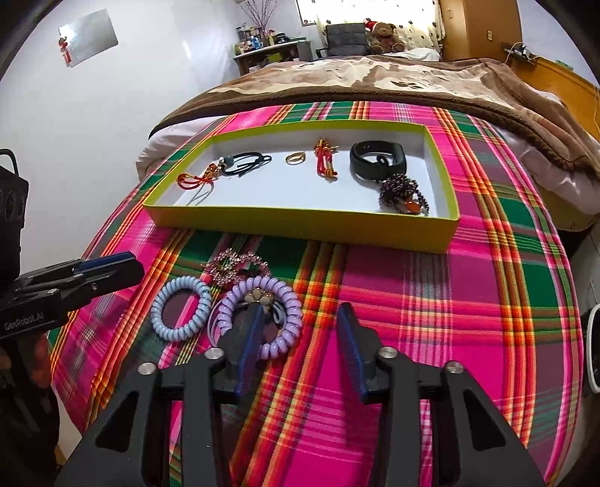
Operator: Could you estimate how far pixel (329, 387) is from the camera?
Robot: 0.10 meters.
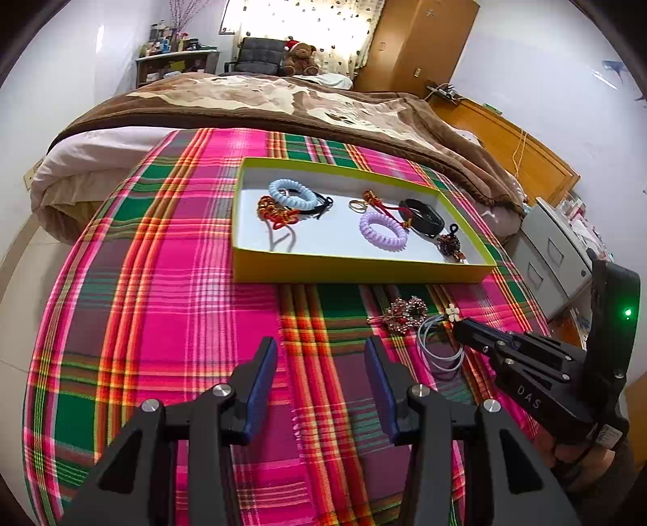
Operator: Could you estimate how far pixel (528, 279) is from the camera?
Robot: 0.77 meters.
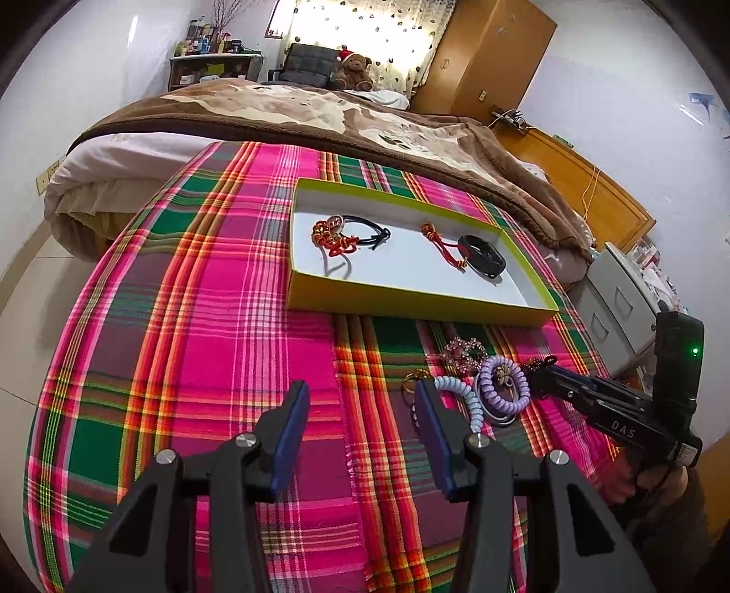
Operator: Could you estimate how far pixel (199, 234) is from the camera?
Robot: 0.21 meters.
